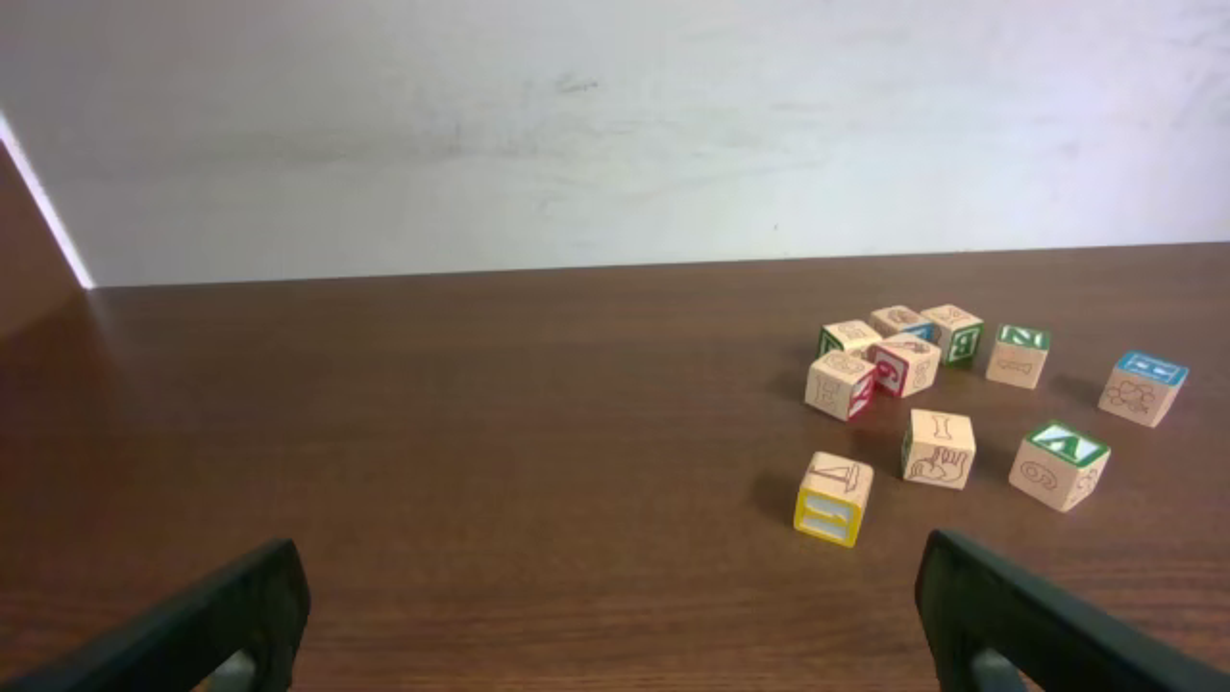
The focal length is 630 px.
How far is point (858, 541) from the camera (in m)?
0.32
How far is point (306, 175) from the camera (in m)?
0.59
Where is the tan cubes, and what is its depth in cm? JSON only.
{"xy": [836, 498], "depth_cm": 30.3}
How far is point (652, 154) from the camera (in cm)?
57.8
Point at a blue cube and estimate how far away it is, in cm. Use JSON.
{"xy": [1144, 387], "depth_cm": 37.7}
